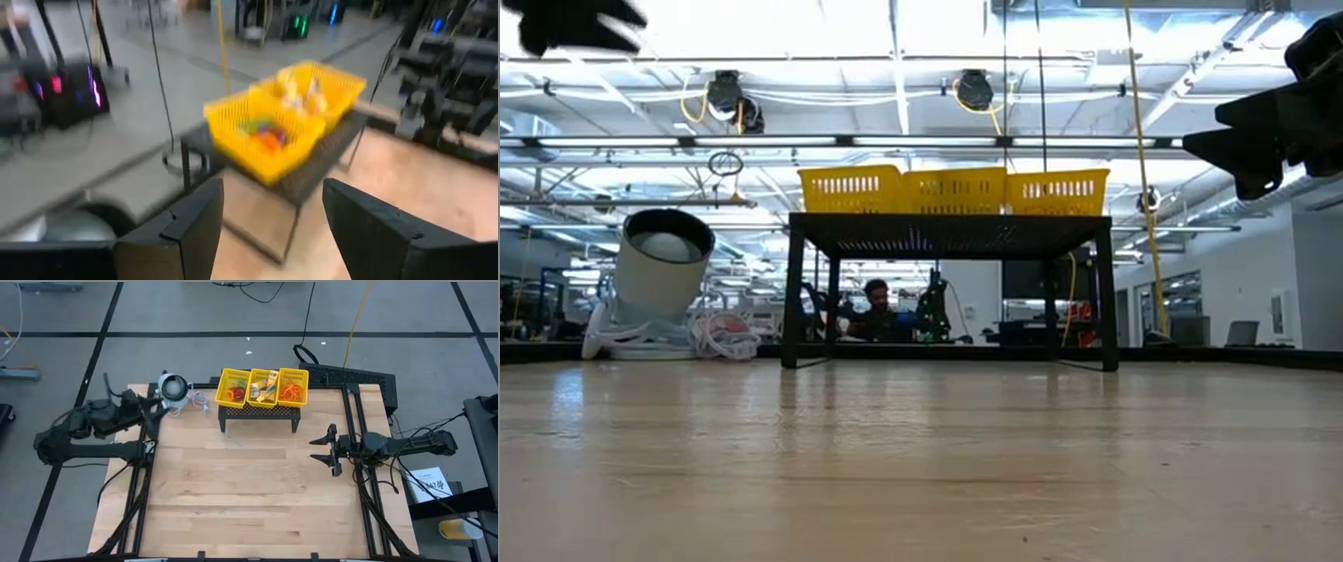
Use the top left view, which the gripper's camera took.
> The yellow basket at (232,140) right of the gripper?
no
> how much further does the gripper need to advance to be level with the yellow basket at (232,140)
8.9 inches
